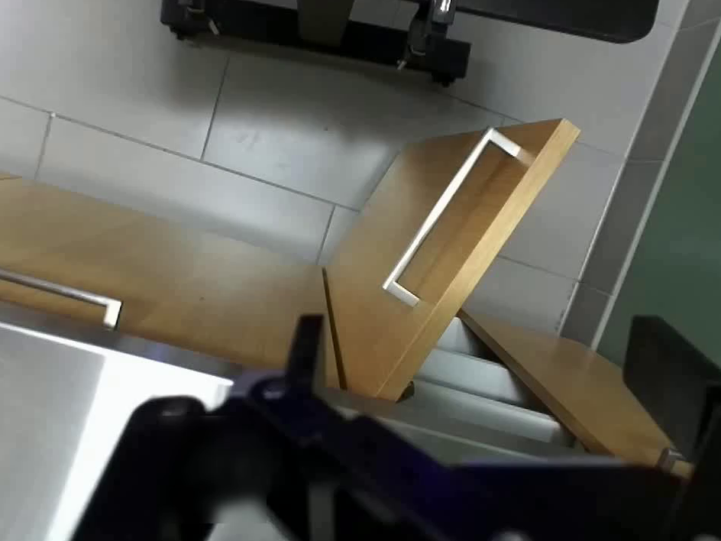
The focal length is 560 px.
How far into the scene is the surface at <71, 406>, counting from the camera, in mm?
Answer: Roughly 397 mm.
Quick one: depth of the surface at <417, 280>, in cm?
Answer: Roughly 53.4 cm.
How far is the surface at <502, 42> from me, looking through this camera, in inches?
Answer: Roughly 47.3 in.
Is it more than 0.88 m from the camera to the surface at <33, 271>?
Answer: No.
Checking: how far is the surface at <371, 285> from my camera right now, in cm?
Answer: Roughly 66.4 cm.
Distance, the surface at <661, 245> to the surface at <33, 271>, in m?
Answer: Roughly 1.098 m.
